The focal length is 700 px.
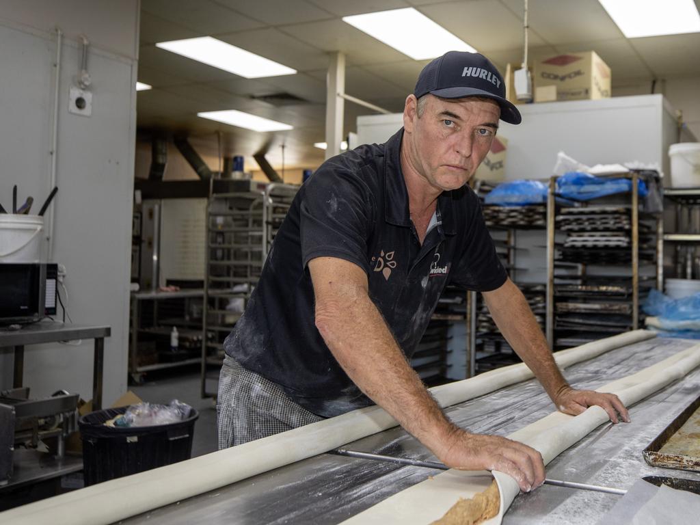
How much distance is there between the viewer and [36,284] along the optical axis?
3.12 m

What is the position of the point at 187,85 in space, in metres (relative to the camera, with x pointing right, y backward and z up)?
(-1.66, -7.15, 1.81)

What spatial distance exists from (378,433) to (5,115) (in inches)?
111

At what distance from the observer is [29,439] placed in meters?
3.04

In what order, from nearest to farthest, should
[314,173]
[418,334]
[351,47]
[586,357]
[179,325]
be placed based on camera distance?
[314,173] → [418,334] → [586,357] → [351,47] → [179,325]

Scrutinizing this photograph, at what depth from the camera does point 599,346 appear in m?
2.69

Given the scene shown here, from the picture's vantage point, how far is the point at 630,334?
3193 millimetres

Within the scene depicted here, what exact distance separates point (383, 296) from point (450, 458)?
1.83 feet

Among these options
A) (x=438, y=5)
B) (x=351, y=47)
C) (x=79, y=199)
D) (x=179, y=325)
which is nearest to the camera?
(x=79, y=199)

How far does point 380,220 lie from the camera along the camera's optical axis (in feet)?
5.00

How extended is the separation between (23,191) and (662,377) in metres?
3.02

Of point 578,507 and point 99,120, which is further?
point 99,120

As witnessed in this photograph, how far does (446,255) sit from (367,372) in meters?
0.61

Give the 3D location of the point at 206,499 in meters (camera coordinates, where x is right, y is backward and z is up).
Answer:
(-0.22, -1.05, -0.36)

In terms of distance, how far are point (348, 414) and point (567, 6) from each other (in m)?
4.27

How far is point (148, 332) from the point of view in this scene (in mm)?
6859

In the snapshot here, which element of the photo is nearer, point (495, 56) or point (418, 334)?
point (418, 334)

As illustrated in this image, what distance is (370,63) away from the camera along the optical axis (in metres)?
6.29

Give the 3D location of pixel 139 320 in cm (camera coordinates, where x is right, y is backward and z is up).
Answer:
(-211, -696, -58)

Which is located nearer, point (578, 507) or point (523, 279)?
point (578, 507)

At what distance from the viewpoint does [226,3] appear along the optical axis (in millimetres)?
4902

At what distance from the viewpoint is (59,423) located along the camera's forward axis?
3.16 metres

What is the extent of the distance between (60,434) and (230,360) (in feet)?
5.59
